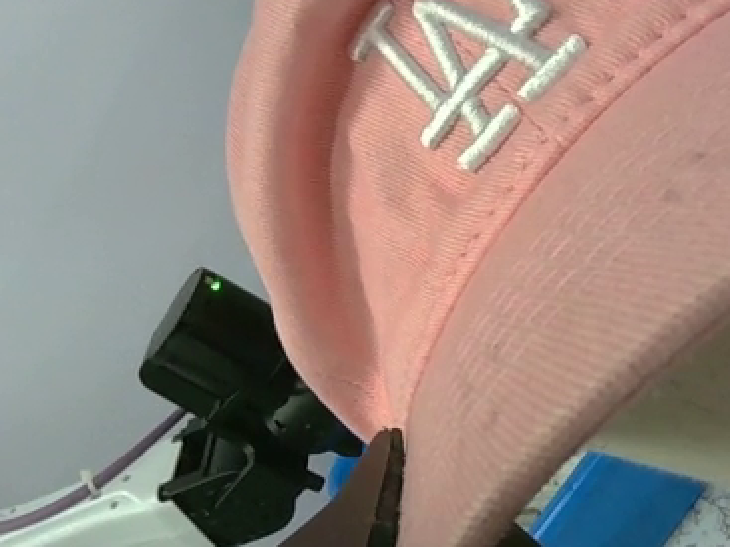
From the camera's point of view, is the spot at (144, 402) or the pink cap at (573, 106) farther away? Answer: The spot at (144, 402)
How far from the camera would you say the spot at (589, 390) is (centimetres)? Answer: 7.6 centimetres
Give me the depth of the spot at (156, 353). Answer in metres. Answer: 0.411 metres
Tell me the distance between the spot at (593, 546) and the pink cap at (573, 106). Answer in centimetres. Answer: 49.9 centimetres
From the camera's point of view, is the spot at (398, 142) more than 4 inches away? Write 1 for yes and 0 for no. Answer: 1
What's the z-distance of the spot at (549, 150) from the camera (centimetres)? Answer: 11.6 centimetres
